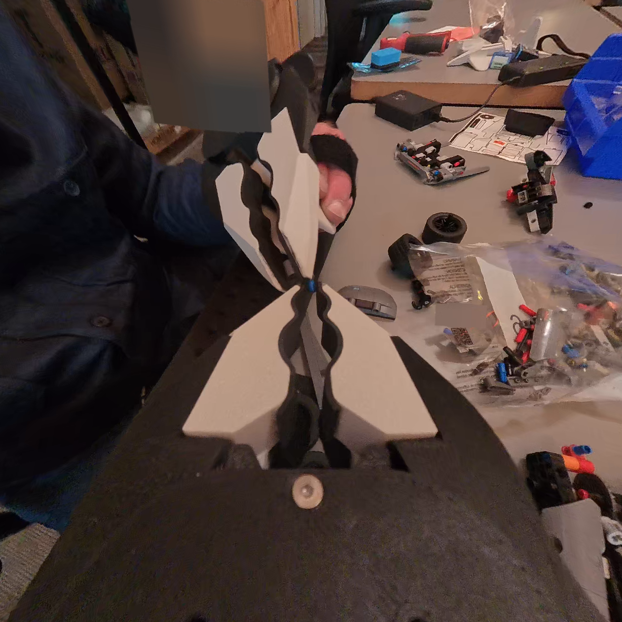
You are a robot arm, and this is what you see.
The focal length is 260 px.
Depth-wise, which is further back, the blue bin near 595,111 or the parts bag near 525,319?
the blue bin

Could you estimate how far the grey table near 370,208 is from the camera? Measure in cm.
approx. 35.6 centimeters

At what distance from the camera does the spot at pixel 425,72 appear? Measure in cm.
approx. 54.2 centimeters

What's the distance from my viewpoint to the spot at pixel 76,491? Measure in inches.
approx. 11.7 inches

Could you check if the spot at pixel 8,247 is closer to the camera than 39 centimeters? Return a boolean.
true

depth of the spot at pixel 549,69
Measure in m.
approx. 0.450 meters

